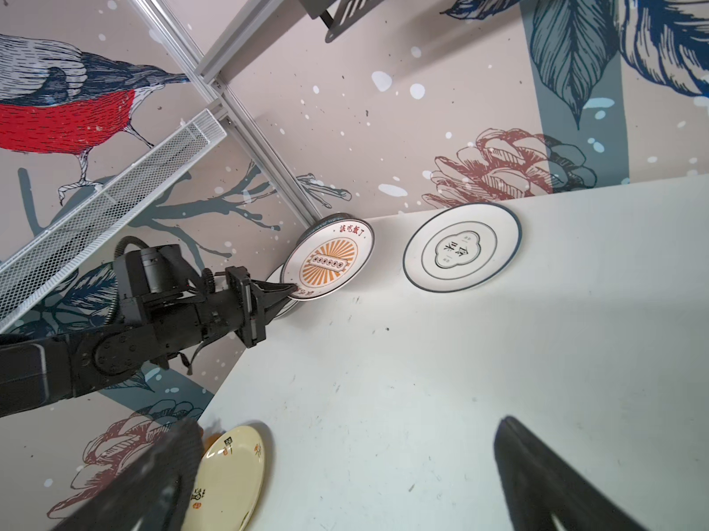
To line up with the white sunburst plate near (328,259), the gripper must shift left.
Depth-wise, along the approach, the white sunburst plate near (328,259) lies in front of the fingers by 404 millimeters.
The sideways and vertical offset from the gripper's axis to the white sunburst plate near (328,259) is 30 millimeters left and 144 millimeters down.
